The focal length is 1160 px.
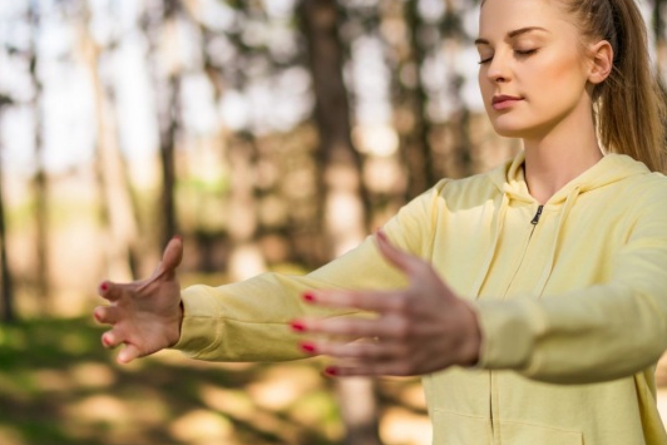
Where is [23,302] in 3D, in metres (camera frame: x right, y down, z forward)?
(-8.77, 2.27, 33.21)

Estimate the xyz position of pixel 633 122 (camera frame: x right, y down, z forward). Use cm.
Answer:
(72, -24, 278)

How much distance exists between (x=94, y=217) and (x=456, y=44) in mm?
12373

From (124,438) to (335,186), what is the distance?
3291mm

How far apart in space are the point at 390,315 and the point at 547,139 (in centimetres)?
114

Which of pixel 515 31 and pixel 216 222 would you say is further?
pixel 216 222

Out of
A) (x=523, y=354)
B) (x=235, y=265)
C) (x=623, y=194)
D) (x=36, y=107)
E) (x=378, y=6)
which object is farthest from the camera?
(x=378, y=6)

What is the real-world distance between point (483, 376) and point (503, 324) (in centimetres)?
84

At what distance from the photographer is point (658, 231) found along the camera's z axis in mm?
2205

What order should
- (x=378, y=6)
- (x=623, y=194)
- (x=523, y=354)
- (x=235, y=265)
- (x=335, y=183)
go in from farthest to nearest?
(x=378, y=6), (x=235, y=265), (x=335, y=183), (x=623, y=194), (x=523, y=354)

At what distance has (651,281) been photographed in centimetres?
196

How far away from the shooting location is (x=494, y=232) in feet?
8.76

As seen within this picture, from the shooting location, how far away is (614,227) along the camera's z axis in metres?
2.40

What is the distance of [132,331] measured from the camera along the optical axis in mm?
2502

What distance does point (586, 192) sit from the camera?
100 inches

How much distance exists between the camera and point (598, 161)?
2.66 m

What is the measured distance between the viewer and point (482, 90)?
8.52 ft

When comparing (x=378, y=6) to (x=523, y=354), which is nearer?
(x=523, y=354)

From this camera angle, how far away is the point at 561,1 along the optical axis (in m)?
2.56

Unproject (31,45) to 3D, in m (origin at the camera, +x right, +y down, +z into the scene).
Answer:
(-6.83, -4.01, 26.43)

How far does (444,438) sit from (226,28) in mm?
28981

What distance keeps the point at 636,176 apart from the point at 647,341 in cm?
75

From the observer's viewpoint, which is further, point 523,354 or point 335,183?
point 335,183
